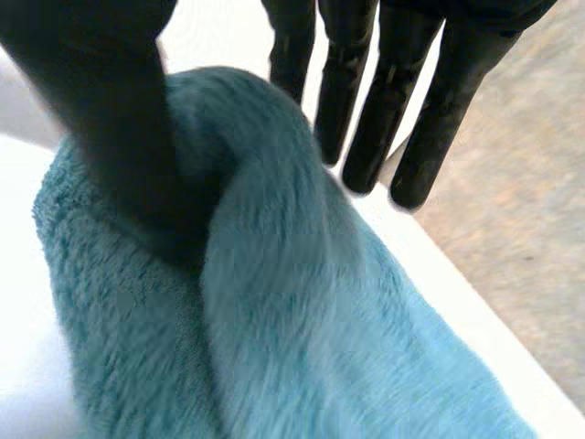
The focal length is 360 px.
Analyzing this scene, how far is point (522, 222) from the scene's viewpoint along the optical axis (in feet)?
1.957

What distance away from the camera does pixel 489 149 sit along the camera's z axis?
0.671 m

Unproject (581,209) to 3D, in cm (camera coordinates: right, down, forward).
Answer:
(44.3, -1.0, 54.0)

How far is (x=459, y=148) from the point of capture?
719 millimetres

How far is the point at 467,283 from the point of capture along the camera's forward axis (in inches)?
24.83

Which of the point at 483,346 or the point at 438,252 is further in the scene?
the point at 438,252

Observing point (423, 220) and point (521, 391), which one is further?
point (423, 220)

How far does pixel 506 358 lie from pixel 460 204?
302 millimetres

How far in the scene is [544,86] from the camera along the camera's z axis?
0.629m

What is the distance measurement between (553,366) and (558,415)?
10.4 centimetres

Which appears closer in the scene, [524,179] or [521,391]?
[521,391]

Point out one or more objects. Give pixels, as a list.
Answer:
- towel [301,347]

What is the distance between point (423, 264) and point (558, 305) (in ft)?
0.647

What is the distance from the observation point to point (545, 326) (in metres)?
0.536

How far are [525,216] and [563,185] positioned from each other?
0.071 metres

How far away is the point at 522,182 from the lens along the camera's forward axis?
61.3 cm

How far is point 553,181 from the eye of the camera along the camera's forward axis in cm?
57.8

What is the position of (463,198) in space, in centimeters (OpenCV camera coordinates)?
(33.3, -3.5, 68.4)
